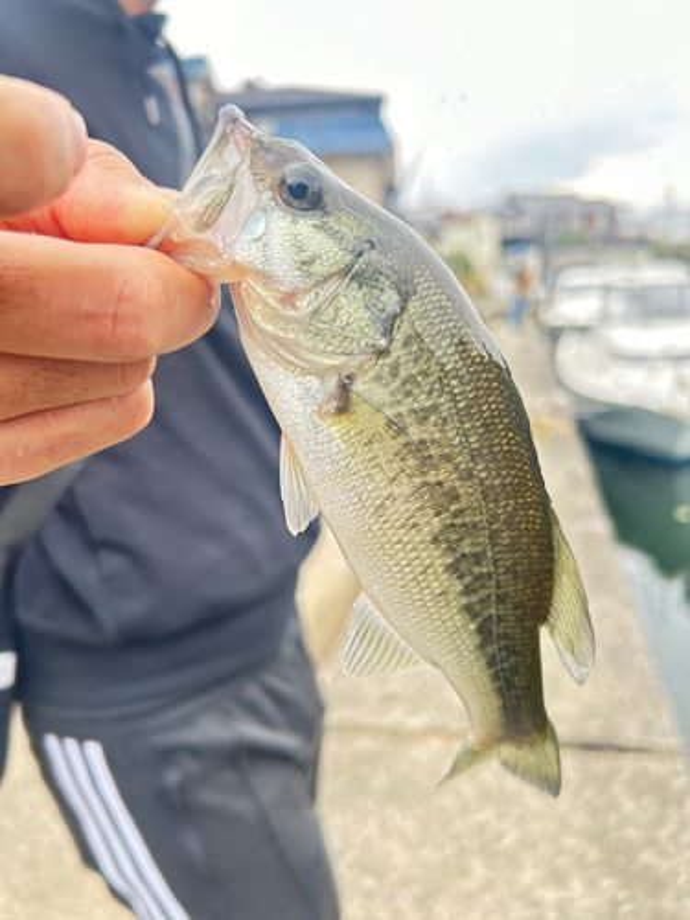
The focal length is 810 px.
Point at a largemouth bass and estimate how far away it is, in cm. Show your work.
Pixel: (392, 438)
Edges: (232, 107), (558, 786)
Span in the image = √((558 - 232)² + (786 - 107)²) = 753 px
True span ≈ 15.5 cm
Depth = focal length · true span / span in the image = 810 · 15.5 / 753 = 16.7 cm
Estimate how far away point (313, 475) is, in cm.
16.7
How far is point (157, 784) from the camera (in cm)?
23.6
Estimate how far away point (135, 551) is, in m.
0.232
